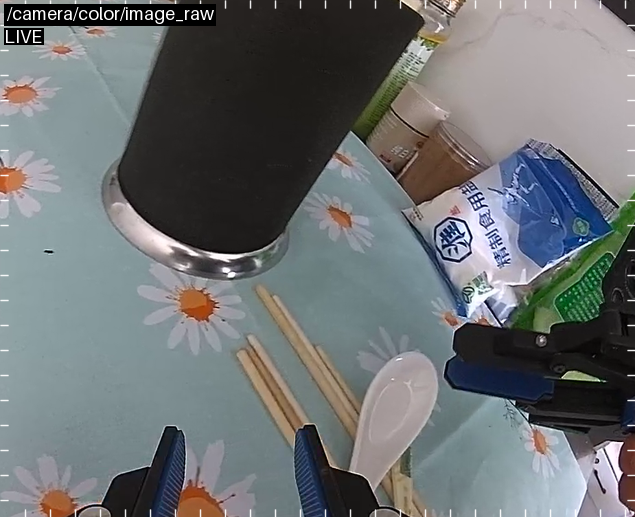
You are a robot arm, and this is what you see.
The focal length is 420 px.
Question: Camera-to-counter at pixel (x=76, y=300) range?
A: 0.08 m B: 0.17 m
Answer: B

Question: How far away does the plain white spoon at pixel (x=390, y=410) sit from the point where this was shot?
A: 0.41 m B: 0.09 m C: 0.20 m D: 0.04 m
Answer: C

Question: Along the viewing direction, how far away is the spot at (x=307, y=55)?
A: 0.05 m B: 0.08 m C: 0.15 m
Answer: C

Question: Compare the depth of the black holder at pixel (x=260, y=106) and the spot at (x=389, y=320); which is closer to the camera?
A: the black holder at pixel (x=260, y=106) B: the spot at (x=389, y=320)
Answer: A

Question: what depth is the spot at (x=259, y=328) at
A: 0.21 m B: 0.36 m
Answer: A

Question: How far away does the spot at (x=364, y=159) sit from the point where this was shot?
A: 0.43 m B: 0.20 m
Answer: A

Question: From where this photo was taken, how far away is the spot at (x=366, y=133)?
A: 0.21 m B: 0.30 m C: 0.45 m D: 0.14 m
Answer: C

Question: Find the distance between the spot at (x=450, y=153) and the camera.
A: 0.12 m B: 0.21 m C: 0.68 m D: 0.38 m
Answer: D

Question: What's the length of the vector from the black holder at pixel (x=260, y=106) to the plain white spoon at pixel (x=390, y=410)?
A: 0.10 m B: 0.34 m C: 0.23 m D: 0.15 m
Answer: D

